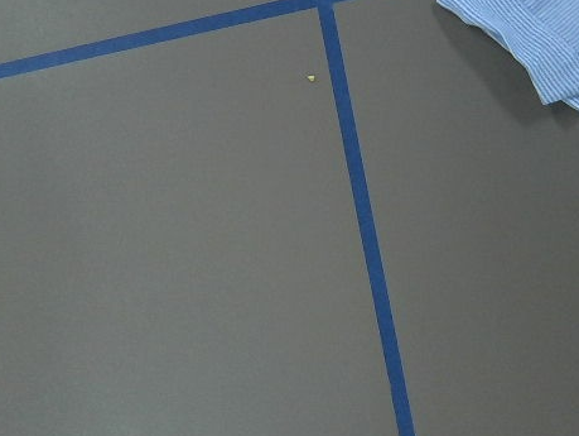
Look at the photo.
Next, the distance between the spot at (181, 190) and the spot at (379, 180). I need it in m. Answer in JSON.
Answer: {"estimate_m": 0.131}
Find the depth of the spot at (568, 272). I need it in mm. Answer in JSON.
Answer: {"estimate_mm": 366}
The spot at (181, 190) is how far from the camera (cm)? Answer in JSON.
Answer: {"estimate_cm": 39.3}
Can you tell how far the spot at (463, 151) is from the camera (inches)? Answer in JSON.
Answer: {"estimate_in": 14.6}
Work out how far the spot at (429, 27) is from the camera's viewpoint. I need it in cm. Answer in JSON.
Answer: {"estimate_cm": 36.9}
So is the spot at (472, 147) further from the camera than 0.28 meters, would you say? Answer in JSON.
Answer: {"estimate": true}
